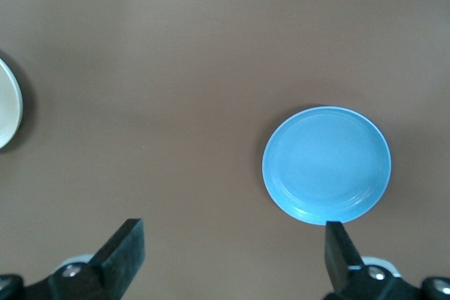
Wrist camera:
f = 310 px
For the blue plate at [328, 156], what's the left/right correction for the gripper in inches? Digits only. Count right as positive.
=> 5.0
Distance the end effector must still advance to draw even with the blue plate at [328, 156] in inches? Digits only.
=> 13.1
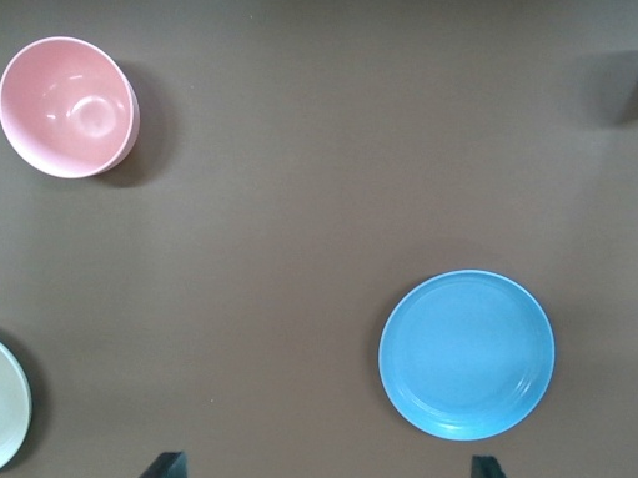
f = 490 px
For the blue plate at [466, 348], what's the left/right correction for the gripper in inches? Digits only. Use signs: + is right.
=> 5.2
Distance the end effector must still advance to draw even with the blue plate at [466, 348] in inches? Digits only.
=> 15.6
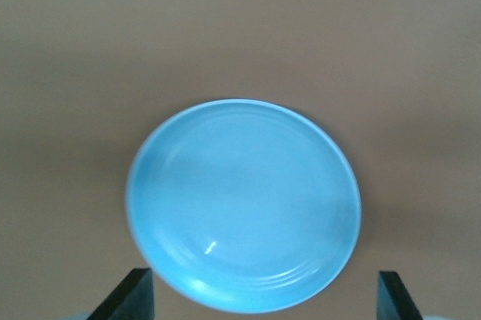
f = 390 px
For the blue plate at [244, 202], what's the left/right correction for the gripper in inches? Digits only. Count right as positive.
=> -1.3
Distance the end effector must still advance to draw even with the blue plate at [244, 202] in inches? Digits only.
=> 7.2
